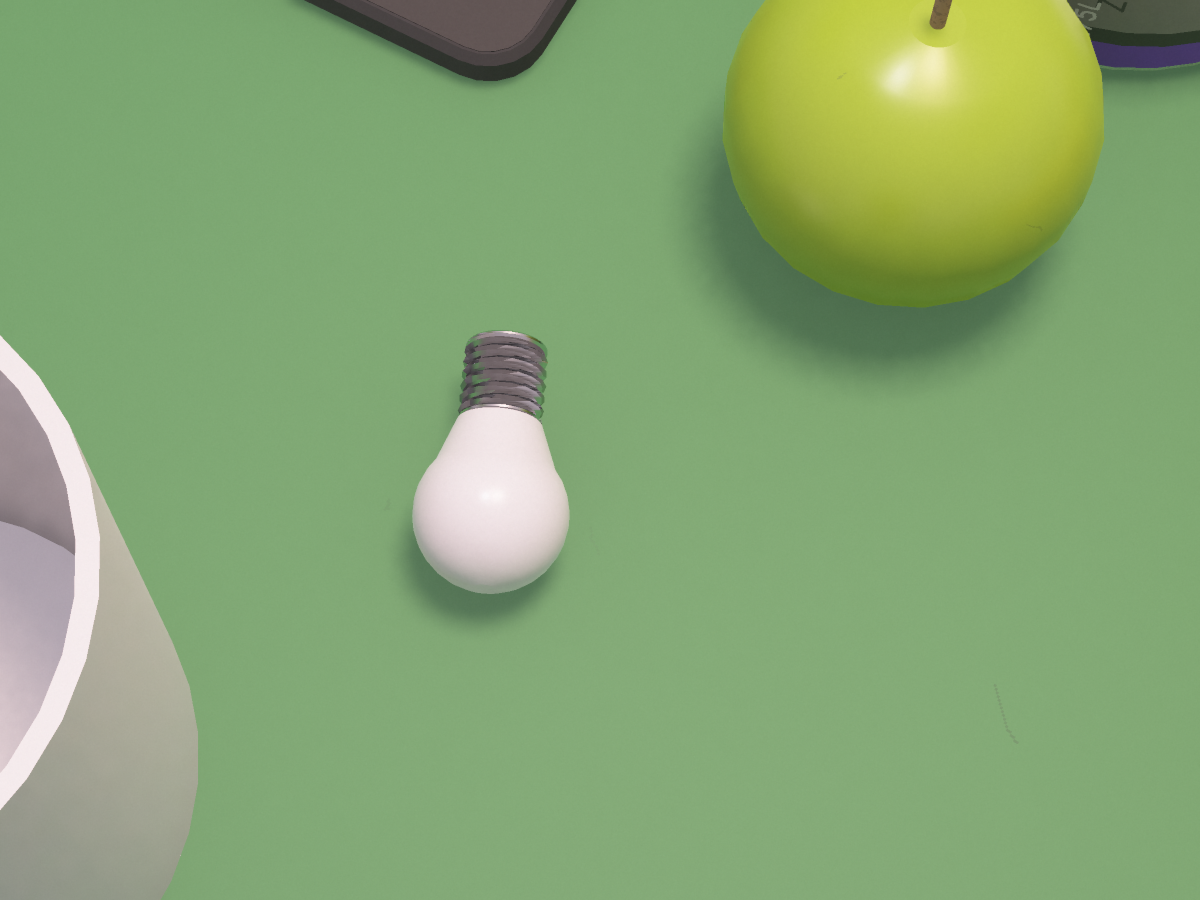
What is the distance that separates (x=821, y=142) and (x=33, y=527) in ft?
0.46

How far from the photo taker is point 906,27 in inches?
14.34

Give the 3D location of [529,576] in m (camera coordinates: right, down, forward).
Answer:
(-0.011, 0.020, 0.375)

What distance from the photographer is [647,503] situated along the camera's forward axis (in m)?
0.40

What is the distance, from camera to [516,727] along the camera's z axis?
14.95 inches

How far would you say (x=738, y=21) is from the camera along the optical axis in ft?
1.41

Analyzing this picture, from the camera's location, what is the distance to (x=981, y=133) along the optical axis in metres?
0.36

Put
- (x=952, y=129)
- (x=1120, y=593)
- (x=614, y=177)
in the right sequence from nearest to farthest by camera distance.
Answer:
(x=952, y=129)
(x=1120, y=593)
(x=614, y=177)

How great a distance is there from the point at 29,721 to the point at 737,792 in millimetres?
112

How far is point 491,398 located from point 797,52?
0.07 metres

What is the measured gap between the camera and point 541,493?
1.219 ft

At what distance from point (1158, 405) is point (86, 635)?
195mm

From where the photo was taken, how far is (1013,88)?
1.193 feet

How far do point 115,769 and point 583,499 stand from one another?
104 mm

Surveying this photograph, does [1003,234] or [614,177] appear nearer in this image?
[1003,234]

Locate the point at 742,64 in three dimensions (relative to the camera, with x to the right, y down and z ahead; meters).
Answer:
(0.023, -0.062, 0.381)

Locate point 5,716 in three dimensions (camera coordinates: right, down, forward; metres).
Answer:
(-0.093, 0.042, 0.375)

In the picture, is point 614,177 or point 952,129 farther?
point 614,177

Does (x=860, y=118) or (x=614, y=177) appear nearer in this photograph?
(x=860, y=118)

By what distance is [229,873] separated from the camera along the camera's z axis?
0.37 m

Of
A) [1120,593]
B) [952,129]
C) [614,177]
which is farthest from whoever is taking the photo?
[614,177]

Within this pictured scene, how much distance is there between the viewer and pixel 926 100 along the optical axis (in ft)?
1.19
